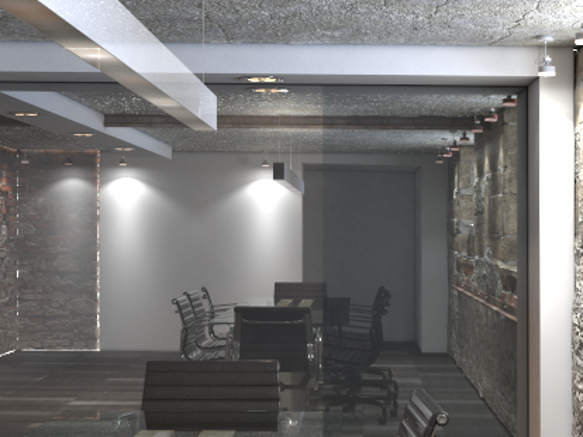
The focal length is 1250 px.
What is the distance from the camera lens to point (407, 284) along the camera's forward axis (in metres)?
6.03

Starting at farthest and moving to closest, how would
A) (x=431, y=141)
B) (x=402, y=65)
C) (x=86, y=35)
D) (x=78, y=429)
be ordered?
(x=431, y=141) > (x=402, y=65) > (x=78, y=429) > (x=86, y=35)

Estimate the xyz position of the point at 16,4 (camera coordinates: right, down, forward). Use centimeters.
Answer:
(-40, -31, 186)

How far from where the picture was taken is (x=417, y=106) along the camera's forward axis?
6035 millimetres

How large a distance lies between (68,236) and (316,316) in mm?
1264

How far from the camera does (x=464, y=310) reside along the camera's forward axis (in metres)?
6.01

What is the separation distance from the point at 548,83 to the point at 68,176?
235 cm

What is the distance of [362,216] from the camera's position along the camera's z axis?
604 centimetres

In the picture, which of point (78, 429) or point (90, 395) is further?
point (90, 395)

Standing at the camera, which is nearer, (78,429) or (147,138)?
(78,429)

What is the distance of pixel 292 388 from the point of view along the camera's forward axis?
6077mm

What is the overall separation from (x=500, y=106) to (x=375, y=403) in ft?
5.13

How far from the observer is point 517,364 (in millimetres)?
5997

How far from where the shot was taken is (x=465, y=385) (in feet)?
19.7

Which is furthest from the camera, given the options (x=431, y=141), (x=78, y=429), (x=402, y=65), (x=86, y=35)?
(x=431, y=141)

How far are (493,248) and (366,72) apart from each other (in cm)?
109

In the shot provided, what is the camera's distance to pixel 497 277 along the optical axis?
6.00m

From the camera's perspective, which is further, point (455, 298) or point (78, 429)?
point (455, 298)

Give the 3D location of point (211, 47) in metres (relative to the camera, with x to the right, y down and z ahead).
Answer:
(-0.36, -0.78, 5.70)

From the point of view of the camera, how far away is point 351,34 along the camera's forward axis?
5.40 metres

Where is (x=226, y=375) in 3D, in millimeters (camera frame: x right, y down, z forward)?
(-230, 555, 4444)

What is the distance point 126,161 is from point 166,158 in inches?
7.8

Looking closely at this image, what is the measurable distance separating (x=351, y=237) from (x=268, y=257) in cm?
42
